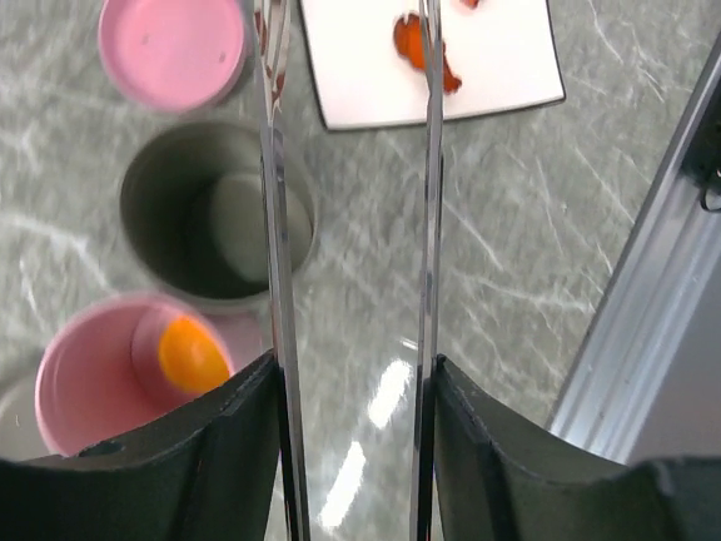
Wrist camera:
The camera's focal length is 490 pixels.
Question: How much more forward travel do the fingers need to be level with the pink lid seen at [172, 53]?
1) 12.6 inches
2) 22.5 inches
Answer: 1

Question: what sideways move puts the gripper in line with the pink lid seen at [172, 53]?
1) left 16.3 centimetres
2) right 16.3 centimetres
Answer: 1

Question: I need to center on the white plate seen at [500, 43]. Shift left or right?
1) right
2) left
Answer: 1

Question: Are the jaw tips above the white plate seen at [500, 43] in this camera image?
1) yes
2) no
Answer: 2

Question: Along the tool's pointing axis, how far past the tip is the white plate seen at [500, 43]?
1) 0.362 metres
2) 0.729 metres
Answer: 1

